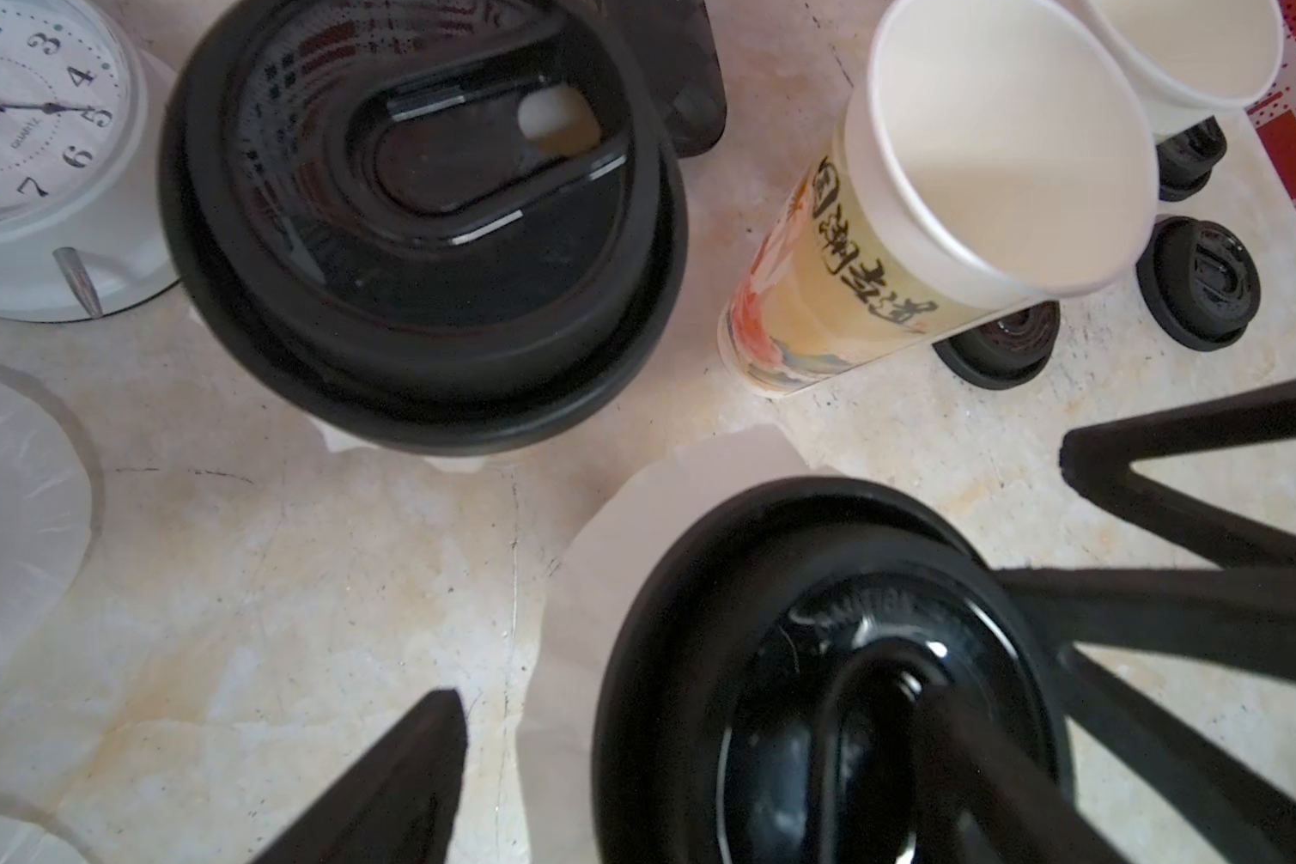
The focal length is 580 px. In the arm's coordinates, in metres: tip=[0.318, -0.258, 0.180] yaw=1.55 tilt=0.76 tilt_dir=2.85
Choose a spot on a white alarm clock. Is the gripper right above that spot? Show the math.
White alarm clock: pixel (9, 102)
Going straight down, the gripper lands at: (685, 719)
Offset right in the picture ~ -0.215 m
Offset up in the picture ~ 0.170 m
Picture right, in the arm's axes = (cos(yaw), sin(yaw)) = (cos(1.55), sin(1.55)) = (0.021, 1.000)
Picture up, in the arm's axes = (-sin(yaw), cos(yaw)) = (-1.000, 0.021)
Move = offset right * picture right + offset up * picture up = -0.215 * (0.021, 1.000) + 0.170 * (-1.000, 0.021) = (-0.175, -0.211) m
Goal = tip + move = (0.318, -0.258) + (-0.175, -0.211) = (0.143, -0.469) m
Length of the move = sqrt((-0.175)**2 + (-0.211)**2) = 0.274 m
Lined up (within 0.02 m)? 0.274 >= 0.02, so no
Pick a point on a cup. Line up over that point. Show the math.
Cup: pixel (1028, 127)
Going straight down, the gripper lands at: (685, 719)
Offset right in the picture ~ 0.115 m
Offset up in the picture ~ 0.143 m
Picture right, in the arm's axes = (cos(yaw), sin(yaw)) = (cos(1.55), sin(1.55)) = (0.021, 1.000)
Picture up, in the arm's axes = (-sin(yaw), cos(yaw)) = (-1.000, 0.021)
Move = offset right * picture right + offset up * picture up = 0.115 * (0.021, 1.000) + 0.143 * (-1.000, 0.021) = (-0.141, 0.118) m
Goal = tip + move = (0.318, -0.258) + (-0.141, 0.118) = (0.177, -0.140) m
Length of the move = sqrt((-0.141)**2 + 0.118**2) = 0.184 m
Already lined up (within 0.02 m)? 0.184 >= 0.02, so no
